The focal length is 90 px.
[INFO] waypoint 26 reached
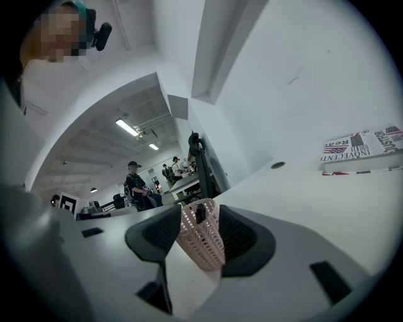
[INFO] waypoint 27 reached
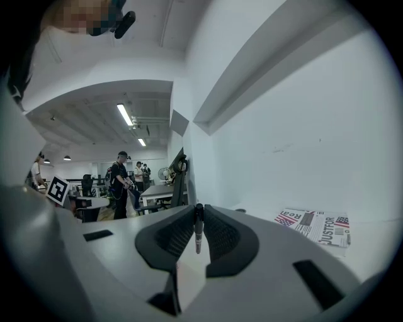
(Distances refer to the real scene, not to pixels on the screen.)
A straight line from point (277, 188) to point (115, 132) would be 6.127 m long.
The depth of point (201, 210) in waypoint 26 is 0.103 m.
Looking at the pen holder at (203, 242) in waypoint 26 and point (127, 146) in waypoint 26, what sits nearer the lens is the pen holder at (203, 242) in waypoint 26.
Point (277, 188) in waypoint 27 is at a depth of 0.355 m.
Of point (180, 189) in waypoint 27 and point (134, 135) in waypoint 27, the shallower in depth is point (180, 189) in waypoint 27.
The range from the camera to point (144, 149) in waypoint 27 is 4.837 m.
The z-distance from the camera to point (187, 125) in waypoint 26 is 1.492 m.
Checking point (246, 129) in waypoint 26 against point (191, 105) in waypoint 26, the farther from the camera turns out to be point (191, 105) in waypoint 26.
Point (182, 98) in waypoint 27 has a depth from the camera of 0.880 m.
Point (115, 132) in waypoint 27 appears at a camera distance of 3.845 m.
